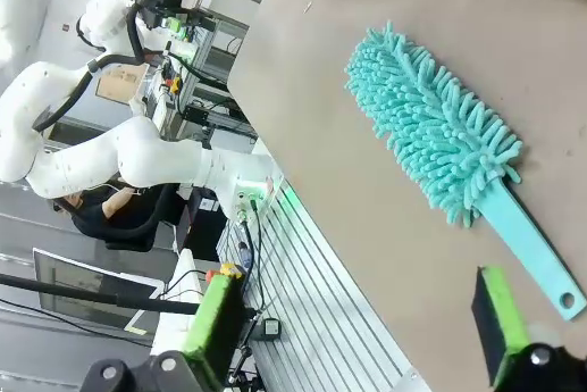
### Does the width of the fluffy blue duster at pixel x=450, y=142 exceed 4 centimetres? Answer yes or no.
yes

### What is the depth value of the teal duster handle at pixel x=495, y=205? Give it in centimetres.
approx. 36.2 centimetres

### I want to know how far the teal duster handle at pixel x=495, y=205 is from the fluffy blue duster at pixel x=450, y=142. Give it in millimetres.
approx. 83 millimetres

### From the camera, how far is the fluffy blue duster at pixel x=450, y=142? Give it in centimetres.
approx. 40.7 centimetres

